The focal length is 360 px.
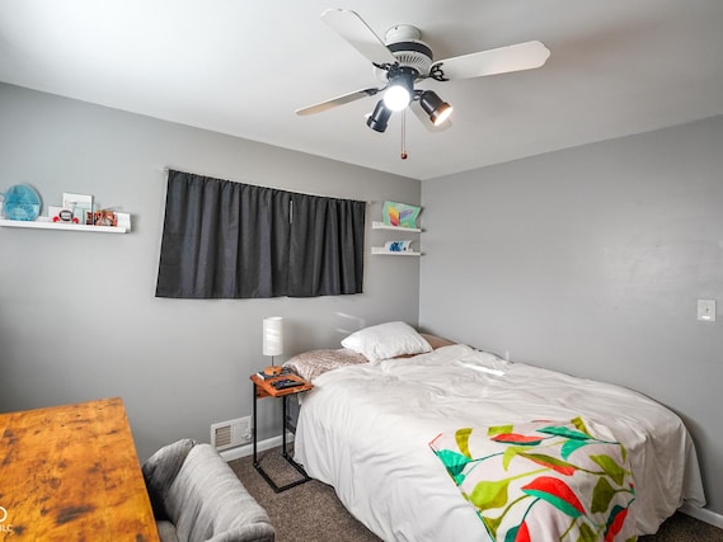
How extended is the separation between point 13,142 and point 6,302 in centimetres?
90

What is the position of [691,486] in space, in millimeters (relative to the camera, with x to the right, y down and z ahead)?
(1989, 1301, 2173)

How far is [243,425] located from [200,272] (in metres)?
1.25

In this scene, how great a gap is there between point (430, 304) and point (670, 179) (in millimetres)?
2251

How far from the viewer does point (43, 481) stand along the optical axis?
1.07 metres

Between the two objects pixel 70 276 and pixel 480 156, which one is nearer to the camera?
pixel 70 276

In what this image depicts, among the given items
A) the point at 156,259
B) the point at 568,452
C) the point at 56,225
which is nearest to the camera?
the point at 568,452

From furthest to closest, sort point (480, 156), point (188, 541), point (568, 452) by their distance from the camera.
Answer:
point (480, 156) > point (568, 452) > point (188, 541)

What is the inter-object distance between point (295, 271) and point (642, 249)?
2.60m

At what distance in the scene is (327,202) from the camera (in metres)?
3.26

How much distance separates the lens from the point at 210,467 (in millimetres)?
1179

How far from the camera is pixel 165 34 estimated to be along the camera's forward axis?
1.56m

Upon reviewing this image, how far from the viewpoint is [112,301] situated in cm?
232

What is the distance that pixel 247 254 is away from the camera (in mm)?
2823

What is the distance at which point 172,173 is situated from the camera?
2486mm

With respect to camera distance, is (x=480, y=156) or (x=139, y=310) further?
(x=480, y=156)

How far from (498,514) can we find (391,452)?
62cm

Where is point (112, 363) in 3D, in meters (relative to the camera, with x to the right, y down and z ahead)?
(-1.60, 0.60, 2.31)

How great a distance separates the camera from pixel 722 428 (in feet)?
7.18

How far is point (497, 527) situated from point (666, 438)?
1393mm

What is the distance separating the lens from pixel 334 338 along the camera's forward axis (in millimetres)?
3351

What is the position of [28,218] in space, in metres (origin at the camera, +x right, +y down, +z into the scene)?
(-1.87, -0.29, 2.02)

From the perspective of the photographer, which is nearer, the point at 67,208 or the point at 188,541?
the point at 188,541
